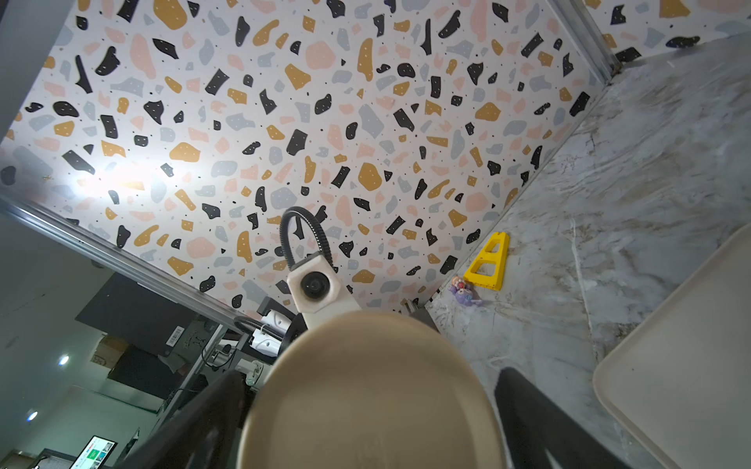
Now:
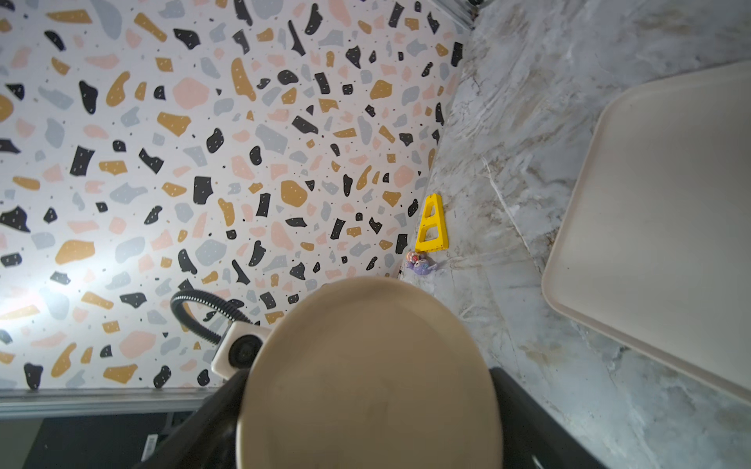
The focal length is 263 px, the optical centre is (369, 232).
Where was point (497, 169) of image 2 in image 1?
[585, 236]
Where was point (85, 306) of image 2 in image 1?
[175, 200]
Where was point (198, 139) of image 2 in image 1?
[310, 98]
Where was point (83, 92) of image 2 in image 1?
[239, 25]
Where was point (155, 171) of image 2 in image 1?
[266, 112]
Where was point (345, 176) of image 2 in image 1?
[422, 180]
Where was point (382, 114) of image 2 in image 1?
[479, 136]
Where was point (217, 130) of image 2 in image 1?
[328, 96]
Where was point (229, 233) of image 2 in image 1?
[303, 189]
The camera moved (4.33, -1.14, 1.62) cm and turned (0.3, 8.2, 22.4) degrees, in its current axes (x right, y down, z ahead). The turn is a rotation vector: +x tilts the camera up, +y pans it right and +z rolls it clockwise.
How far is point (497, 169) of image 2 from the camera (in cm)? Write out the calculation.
Same point in image 1: (585, 236)
Lens distortion: small
With the camera's turn undone = (585, 236) rotated by (-0.3, -8.2, -22.4) degrees = (516, 169)
Shift in x = 516 - 497 = 19 px
Pixels from centre = 516 - 369 = 147 px
Depth = (focal length * move right - pixels from centre * move ahead) / shift = (263 * 4.33 - 147 * 1.62) / 19 = (1138.79 - 238.14) / 19 = 900.65 / 19 = 47.4 cm
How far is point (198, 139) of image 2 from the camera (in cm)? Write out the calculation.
Same point in image 1: (310, 98)
Lens distortion: small, but non-square pixels can throw off triangulation
Depth ≈ 53.9 cm
